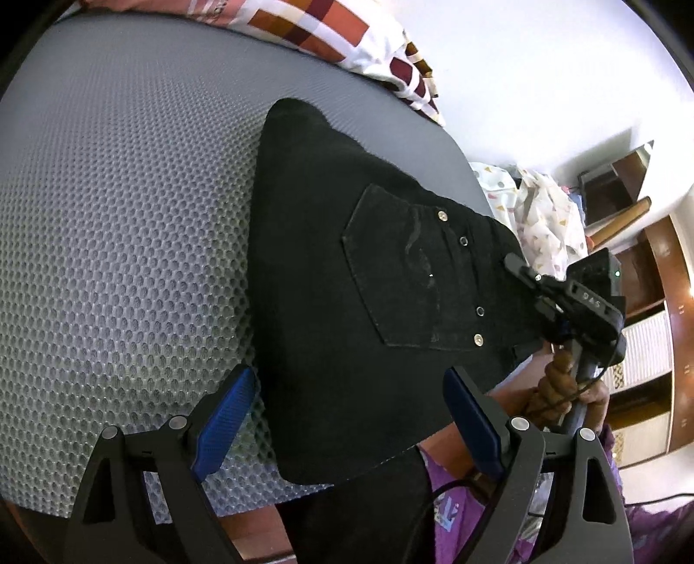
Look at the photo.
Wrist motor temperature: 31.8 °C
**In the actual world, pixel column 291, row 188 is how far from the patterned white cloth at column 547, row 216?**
98.2cm.

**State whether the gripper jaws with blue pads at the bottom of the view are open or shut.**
The jaws are open.

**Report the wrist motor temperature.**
31.8 °C

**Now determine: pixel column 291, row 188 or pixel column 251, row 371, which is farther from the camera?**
Pixel column 291, row 188.

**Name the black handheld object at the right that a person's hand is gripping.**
a hand-held gripper

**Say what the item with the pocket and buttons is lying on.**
a grey textured surface

